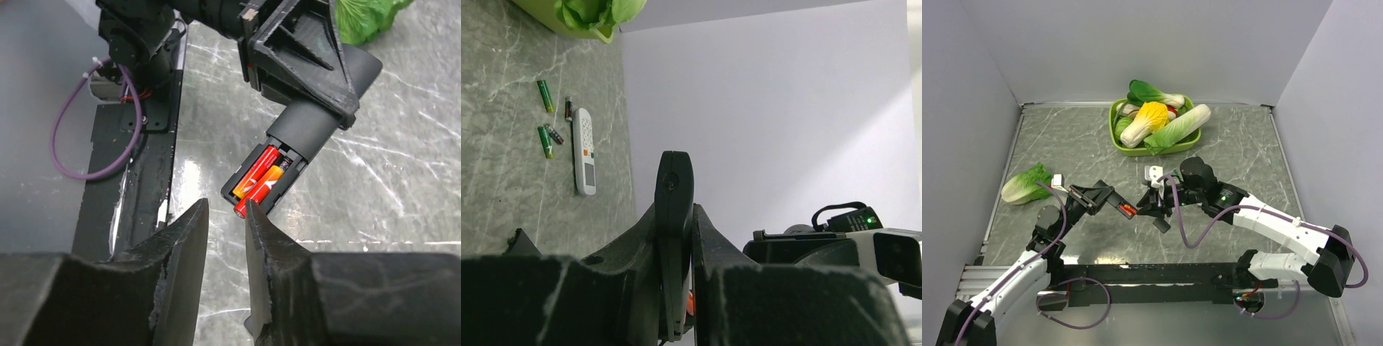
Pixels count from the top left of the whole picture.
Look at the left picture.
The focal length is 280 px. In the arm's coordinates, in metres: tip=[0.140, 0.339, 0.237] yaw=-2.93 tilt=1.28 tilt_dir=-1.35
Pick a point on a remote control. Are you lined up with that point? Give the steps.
Remote control: at (317, 119)
Going straight down, the gripper lands at: (237, 256)
Gap right in the image ≈ 0.061 m
Gap up in the image ≈ 0.071 m
Image right, in the arm's axes = (cos(yaw), sin(yaw)) = (cos(-2.93), sin(-2.93)) = (-0.978, -0.210)
Image up, in the arm's axes = (-sin(yaw), cos(yaw)) = (0.210, -0.978)
Move = gap right × image right + gap up × image up = 0.061 × (-0.978, -0.210) + 0.071 × (0.210, -0.978) = (-0.045, -0.082) m
Goal = tip + move = (0.140, 0.339) + (-0.045, -0.082) = (0.095, 0.257) m
Length of the move = √((-0.045)² + (-0.082)²) = 0.094 m
Lined up (within 0.02 m)? 0.094 ≥ 0.02, so no
